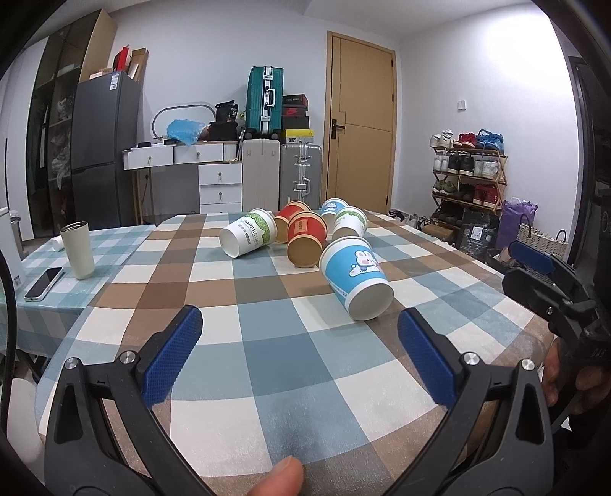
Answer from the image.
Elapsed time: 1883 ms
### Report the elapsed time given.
1883 ms

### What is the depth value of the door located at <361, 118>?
3.02 m

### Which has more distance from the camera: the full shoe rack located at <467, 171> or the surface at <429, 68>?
the surface at <429, 68>

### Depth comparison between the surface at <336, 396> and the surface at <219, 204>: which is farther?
the surface at <219, 204>

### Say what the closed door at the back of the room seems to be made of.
It seems to be made of light brown wood.

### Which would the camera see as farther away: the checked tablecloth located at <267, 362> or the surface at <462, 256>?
the surface at <462, 256>

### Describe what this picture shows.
A gripper with blue pads reaches over a table with a checked cloth and several paper cups lying on it, in a room with suitcases, a fridge, a door and a shoe rack.

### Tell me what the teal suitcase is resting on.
The teal suitcase is resting on top of a grey suitcase.

